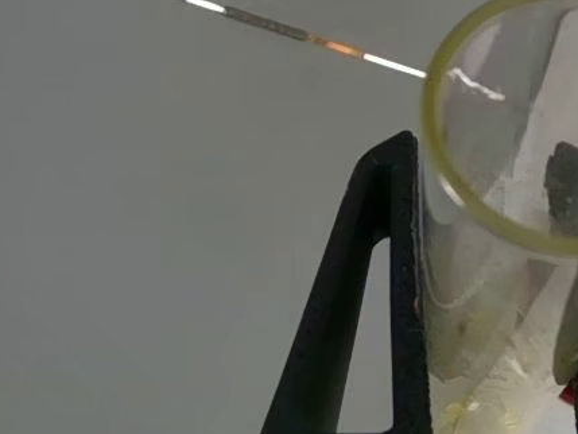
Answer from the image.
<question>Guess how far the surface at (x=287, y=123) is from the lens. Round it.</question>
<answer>The surface at (x=287, y=123) sits 46 centimeters from the camera.</answer>
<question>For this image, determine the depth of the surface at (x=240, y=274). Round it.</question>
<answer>Measured from the camera, the surface at (x=240, y=274) is 48 centimeters away.</answer>
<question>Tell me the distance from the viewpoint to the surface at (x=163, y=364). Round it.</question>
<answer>The surface at (x=163, y=364) appears at a camera distance of 49 centimeters.</answer>
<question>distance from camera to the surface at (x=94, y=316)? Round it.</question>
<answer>Looking through the camera, the surface at (x=94, y=316) is about 46 centimeters away.</answer>
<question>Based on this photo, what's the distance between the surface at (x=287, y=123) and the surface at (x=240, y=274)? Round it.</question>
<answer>From the surface at (x=287, y=123) to the surface at (x=240, y=274) it is 9 centimeters.</answer>
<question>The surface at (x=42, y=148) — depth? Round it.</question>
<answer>The surface at (x=42, y=148) has a depth from the camera of 42 centimeters.</answer>
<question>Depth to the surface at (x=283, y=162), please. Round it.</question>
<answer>The estimated depth of the surface at (x=283, y=162) from the camera is 47 centimeters.</answer>
